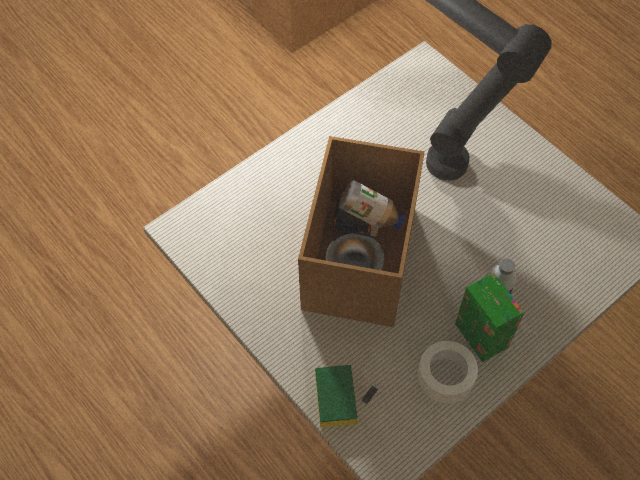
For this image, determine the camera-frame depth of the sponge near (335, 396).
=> 1.66 m, roughly.
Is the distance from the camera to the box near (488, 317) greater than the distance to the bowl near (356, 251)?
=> no
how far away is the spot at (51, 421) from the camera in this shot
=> Maybe 2.35 m.
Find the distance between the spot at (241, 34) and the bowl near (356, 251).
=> roughly 1.51 m
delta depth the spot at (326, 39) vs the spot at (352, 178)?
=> Depth difference is 1.23 m.
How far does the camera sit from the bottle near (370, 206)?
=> Approximately 1.72 m.
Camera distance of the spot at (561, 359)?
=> 2.44 m.
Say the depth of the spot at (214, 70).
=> It's about 3.01 m away.
